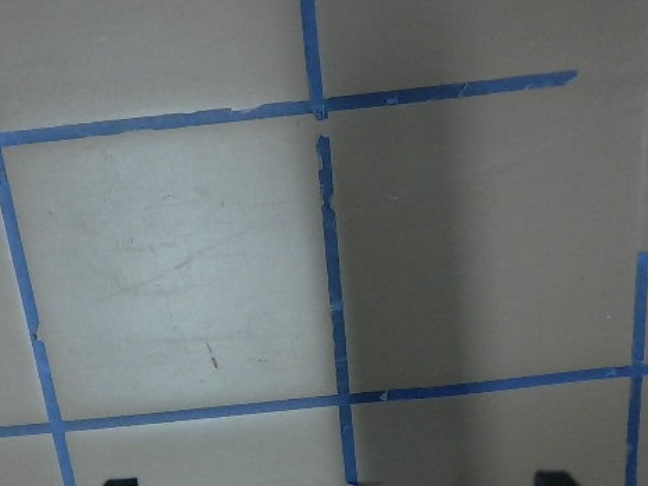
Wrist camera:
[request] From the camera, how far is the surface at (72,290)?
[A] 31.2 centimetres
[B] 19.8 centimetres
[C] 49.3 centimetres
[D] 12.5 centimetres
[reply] C
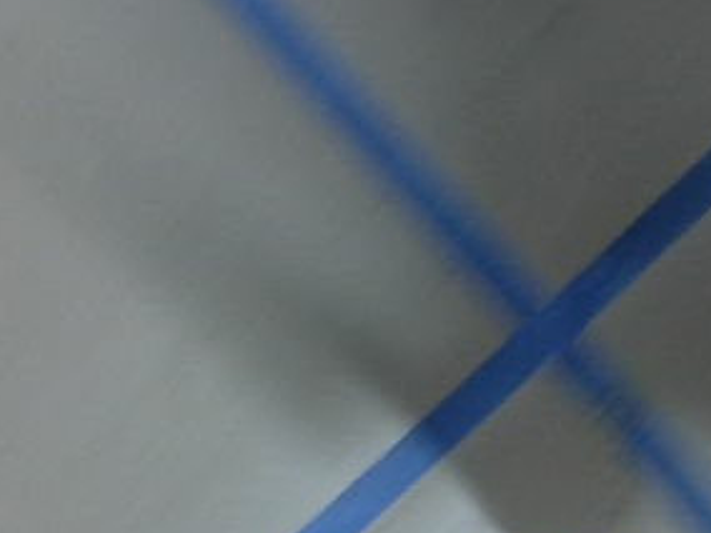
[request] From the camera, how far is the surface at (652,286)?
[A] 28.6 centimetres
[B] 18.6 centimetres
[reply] A
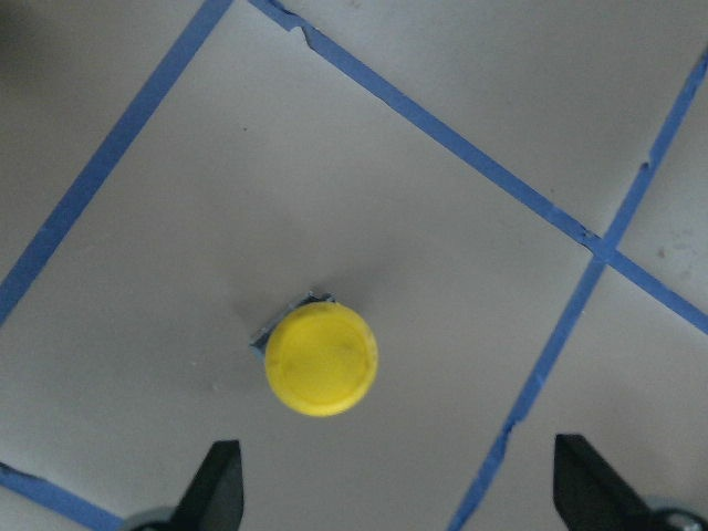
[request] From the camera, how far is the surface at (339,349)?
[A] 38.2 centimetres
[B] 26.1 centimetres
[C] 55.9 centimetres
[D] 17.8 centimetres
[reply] D
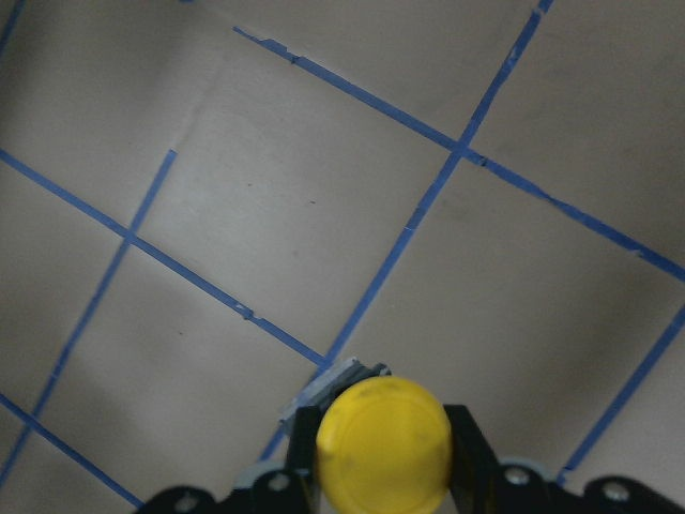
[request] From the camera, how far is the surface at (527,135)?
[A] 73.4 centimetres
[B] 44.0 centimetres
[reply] B
